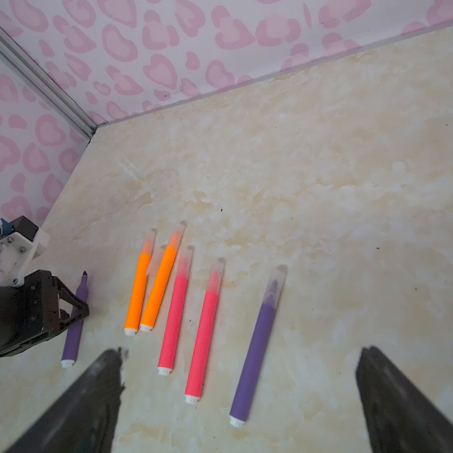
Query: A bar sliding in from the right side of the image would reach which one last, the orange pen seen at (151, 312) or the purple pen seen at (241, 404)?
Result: the orange pen
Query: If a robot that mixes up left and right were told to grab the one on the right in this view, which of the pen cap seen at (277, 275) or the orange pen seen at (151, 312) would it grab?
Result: the orange pen
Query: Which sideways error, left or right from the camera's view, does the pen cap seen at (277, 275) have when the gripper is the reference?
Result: right
